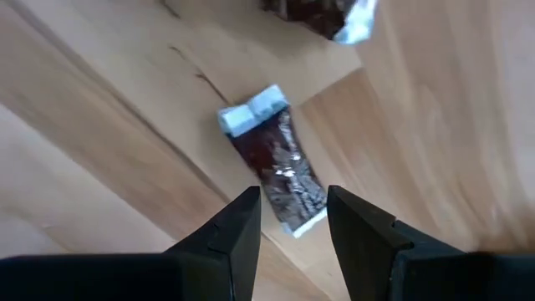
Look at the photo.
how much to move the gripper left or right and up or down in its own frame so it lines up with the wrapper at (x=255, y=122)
left: 1.8 cm / up: 2.6 cm
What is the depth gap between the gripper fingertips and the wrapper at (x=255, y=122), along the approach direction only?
1.8 cm
